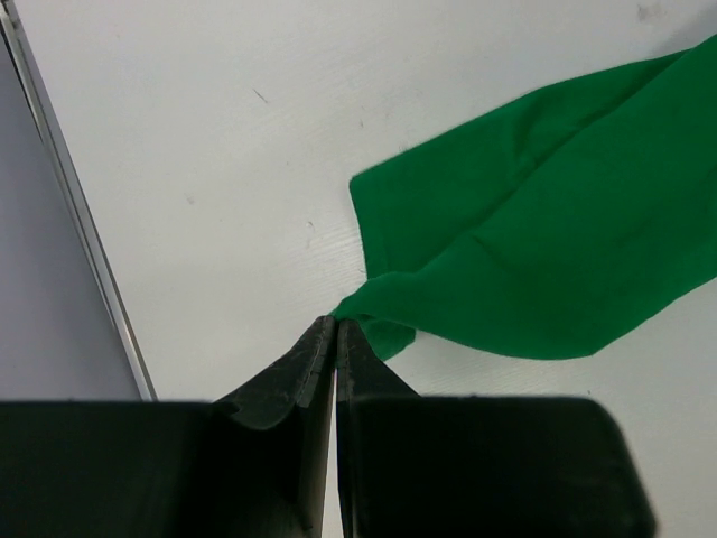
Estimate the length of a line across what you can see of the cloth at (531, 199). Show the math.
Physical size ≈ 18.7 cm
Opposite edges: (504, 105), (577, 355)
Size in the image = √((577 − 504)² + (355 − 105)²) = 260 px
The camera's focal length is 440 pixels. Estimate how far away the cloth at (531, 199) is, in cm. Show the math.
Distance from the camera = focal length × physical size / size in the image = 440 × 18.7 / 260 = 31.6 cm
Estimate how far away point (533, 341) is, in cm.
31.4
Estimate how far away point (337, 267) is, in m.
0.358
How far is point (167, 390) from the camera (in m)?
0.397
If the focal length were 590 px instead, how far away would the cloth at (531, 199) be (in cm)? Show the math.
Distance from the camera = focal length × physical size / size in the image = 590 × 18.7 / 260 = 42.4 cm
